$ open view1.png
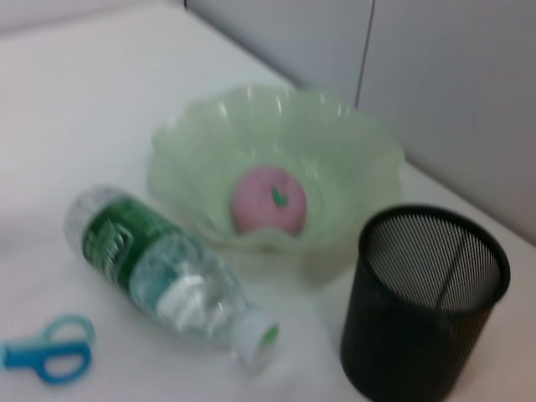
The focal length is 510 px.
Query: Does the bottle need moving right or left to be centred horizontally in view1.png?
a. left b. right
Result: b. right
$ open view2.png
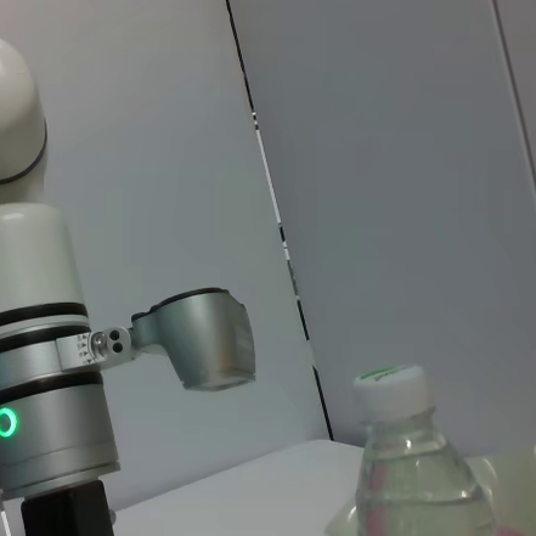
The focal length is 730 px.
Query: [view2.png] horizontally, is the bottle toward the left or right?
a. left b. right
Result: b. right
